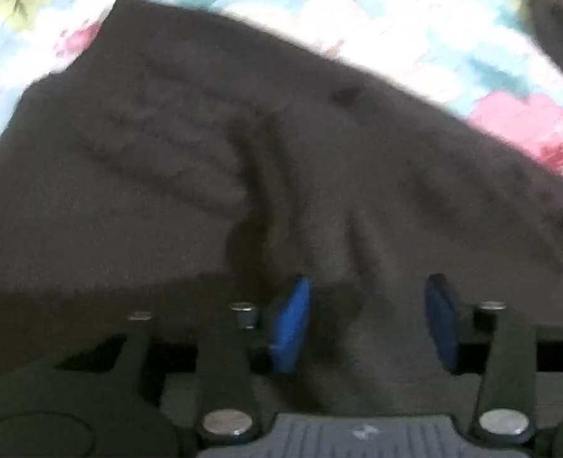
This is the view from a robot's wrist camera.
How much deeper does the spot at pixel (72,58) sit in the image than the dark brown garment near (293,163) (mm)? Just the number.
60
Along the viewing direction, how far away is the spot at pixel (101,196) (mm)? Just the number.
216
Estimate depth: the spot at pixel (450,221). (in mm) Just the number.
215
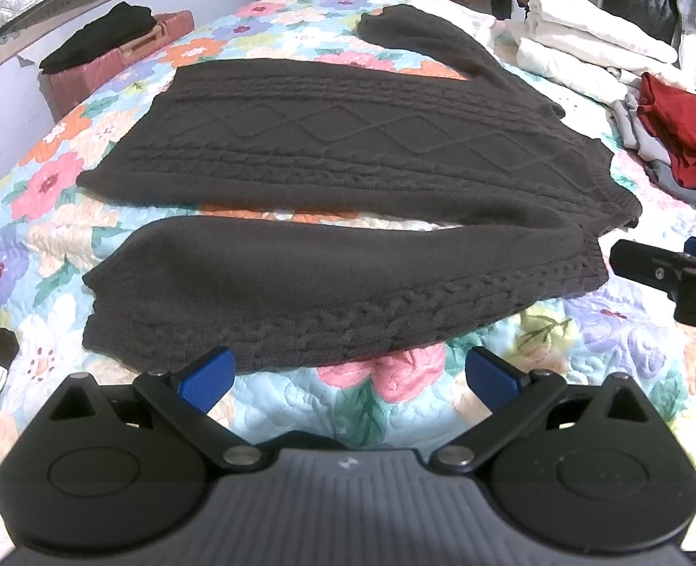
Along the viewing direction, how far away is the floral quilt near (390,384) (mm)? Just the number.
278
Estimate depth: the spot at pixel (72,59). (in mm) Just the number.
565
